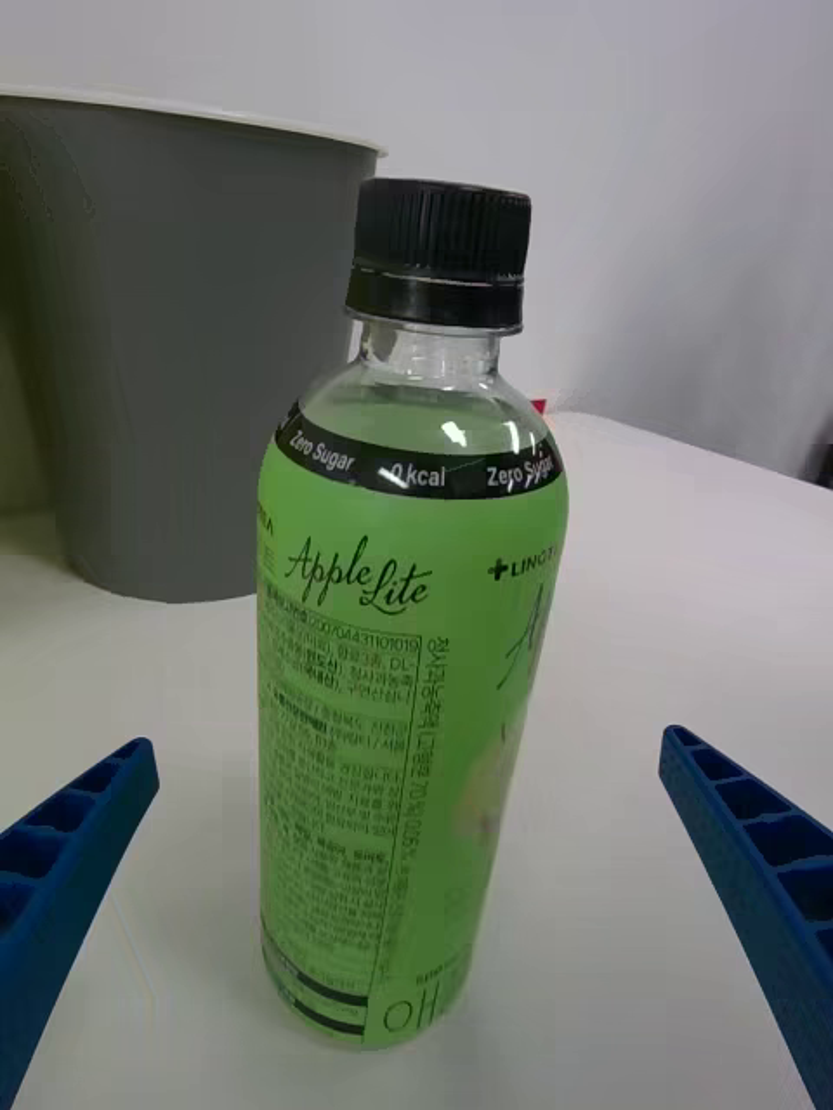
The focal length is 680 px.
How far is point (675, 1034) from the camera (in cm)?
18.8
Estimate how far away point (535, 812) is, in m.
0.26
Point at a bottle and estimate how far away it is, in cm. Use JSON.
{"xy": [408, 642], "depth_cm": 12.0}
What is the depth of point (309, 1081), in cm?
17.1
